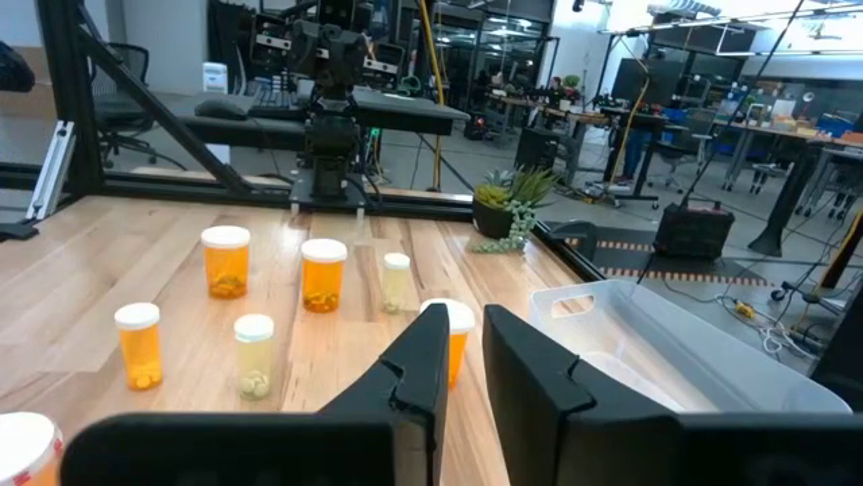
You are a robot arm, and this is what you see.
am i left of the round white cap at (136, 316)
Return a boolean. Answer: false
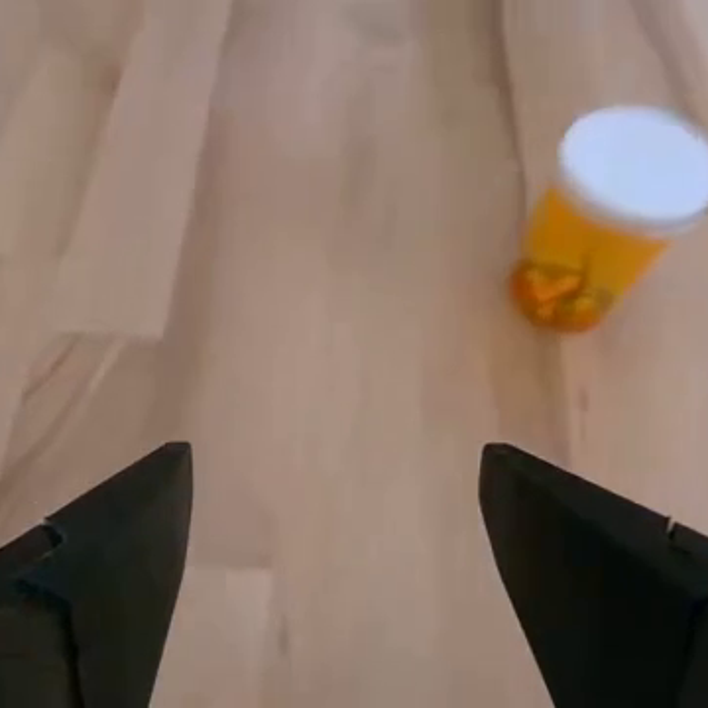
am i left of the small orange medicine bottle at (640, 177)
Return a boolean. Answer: true
